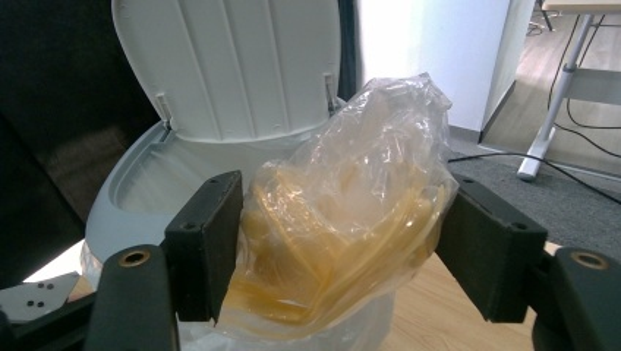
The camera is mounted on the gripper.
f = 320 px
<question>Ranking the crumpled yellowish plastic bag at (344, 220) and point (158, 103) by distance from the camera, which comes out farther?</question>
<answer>point (158, 103)</answer>
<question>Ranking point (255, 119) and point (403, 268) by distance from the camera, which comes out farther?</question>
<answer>point (255, 119)</answer>
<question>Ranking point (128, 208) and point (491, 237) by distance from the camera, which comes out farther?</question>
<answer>point (128, 208)</answer>
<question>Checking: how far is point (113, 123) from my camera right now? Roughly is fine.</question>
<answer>about 109 cm</answer>
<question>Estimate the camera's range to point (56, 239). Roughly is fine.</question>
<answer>about 109 cm</answer>
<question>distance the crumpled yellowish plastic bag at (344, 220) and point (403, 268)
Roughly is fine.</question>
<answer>about 2 cm</answer>
